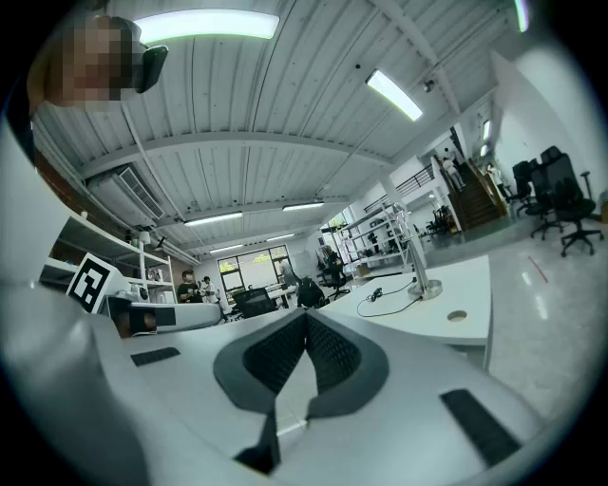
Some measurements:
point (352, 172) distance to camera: 331 centimeters
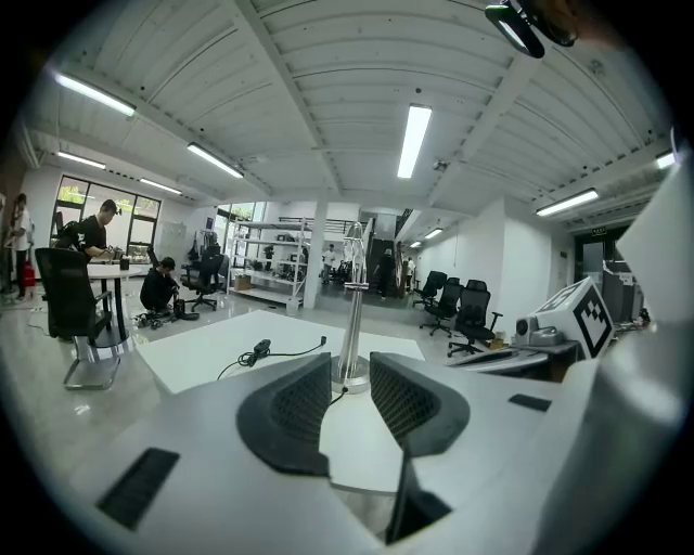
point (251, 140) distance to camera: 190 centimeters
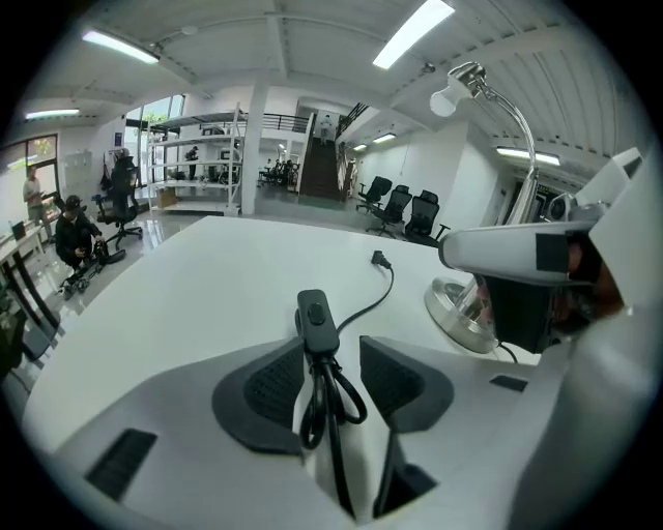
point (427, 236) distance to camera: 235 centimeters
